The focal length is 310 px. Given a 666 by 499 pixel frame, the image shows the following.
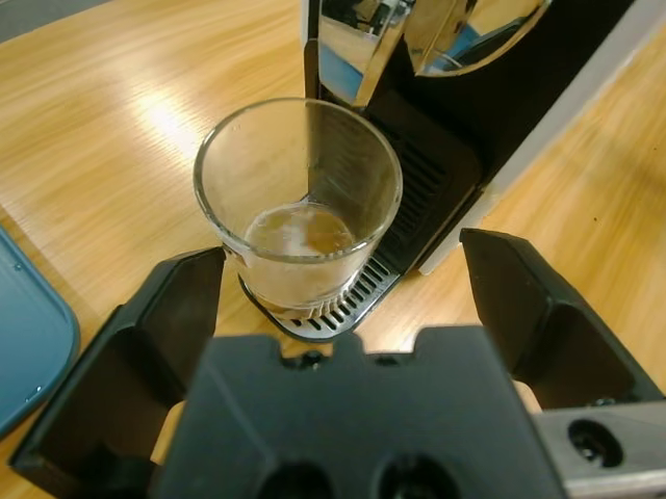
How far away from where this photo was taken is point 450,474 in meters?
0.039

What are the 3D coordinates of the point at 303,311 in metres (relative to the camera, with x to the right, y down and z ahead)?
(-0.018, 0.021, 0.153)

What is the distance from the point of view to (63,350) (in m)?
0.165

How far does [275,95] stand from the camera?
278 millimetres

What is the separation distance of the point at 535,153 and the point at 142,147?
0.846 ft

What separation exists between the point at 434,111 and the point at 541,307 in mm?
71

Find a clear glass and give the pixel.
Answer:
(299,203)

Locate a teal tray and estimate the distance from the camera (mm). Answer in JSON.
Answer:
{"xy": [26, 338], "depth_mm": 166}

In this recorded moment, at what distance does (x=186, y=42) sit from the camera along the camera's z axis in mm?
291

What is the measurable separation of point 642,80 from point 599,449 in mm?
569

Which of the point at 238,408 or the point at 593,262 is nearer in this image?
the point at 238,408

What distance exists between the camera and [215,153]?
112mm

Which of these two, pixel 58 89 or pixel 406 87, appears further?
pixel 58 89

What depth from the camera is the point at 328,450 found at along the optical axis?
41mm

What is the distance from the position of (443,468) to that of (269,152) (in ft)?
0.419

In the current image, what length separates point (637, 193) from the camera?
291 mm

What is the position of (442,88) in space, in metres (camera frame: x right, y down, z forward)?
(0.032, -0.057, 0.097)

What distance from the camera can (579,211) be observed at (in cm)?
27.0

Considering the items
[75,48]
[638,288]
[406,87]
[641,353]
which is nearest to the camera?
[406,87]
